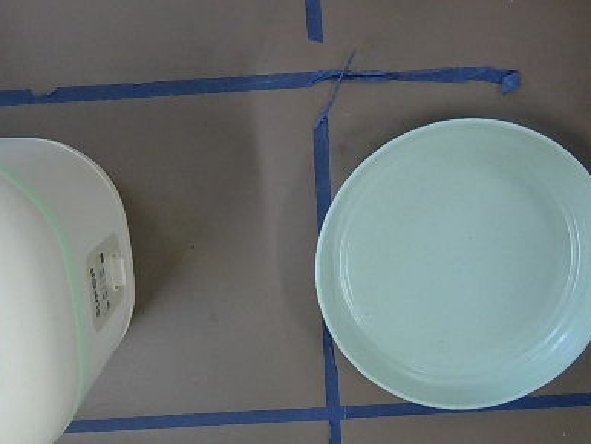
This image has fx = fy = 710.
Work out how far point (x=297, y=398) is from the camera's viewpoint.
20.3 inches
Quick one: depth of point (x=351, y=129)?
18.7 inches
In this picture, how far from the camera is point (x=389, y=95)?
18.5 inches
